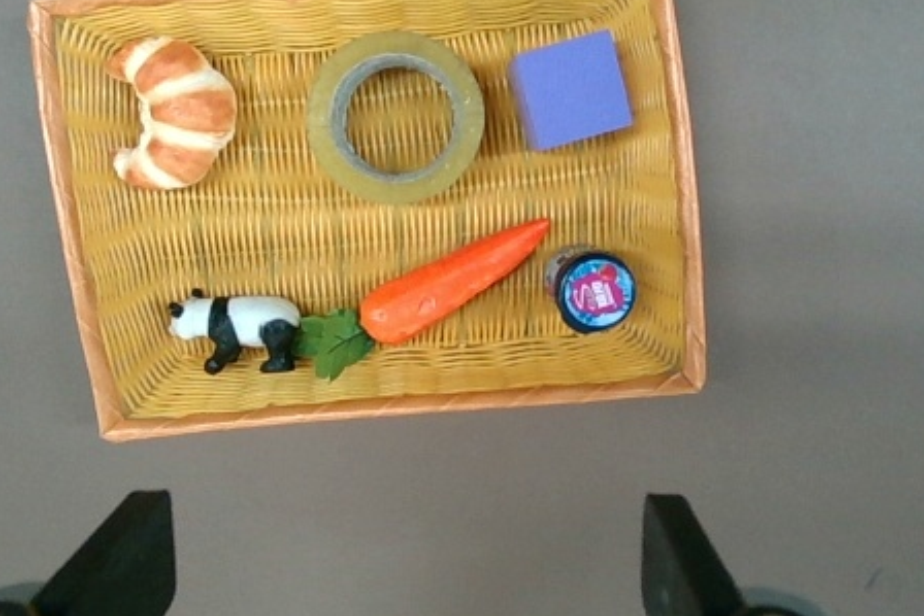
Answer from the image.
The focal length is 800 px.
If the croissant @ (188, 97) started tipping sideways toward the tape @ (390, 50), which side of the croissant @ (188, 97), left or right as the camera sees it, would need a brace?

Right.

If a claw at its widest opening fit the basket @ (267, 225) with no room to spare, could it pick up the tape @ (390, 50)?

Yes.

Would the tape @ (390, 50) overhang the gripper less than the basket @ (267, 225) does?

Yes.

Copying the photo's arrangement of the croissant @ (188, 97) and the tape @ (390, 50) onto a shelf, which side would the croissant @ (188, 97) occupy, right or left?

Left.

